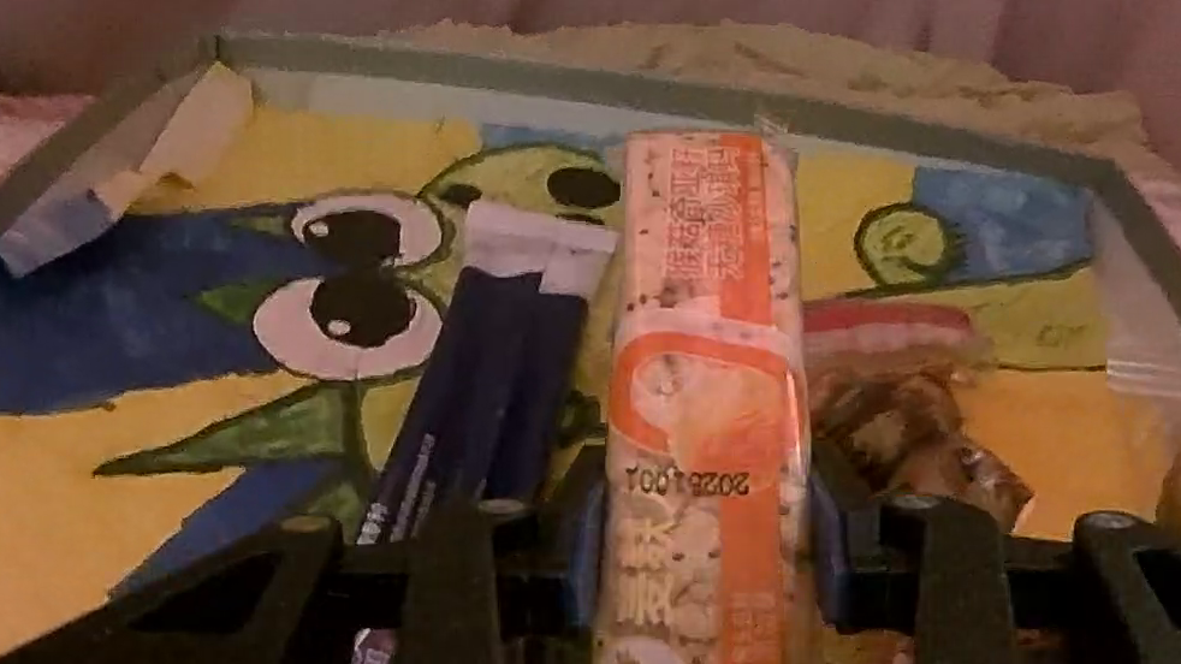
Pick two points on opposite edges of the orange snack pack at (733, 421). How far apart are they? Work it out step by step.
Physical span ≈ 3.2 cm
Edge pixels: (605, 421), (809, 421)
Span in pixels = 809 - 605 = 204 px
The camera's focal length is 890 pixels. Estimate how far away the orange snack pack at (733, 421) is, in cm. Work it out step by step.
Depth = focal length * physical span / span in pixels = 890 * 3.2 / 204 = 14.0 cm
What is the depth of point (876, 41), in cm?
44.6
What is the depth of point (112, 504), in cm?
16.2
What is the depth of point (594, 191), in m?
0.290
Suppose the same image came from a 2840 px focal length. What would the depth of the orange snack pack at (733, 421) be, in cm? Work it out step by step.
Depth = focal length * physical span / span in pixels = 2840 * 3.2 / 204 = 44.5 cm
